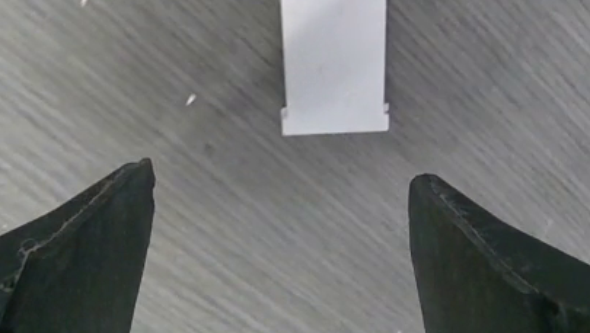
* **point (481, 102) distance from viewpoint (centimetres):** 16
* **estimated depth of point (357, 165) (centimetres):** 17
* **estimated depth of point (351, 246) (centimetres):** 18
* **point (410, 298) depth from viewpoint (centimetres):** 19
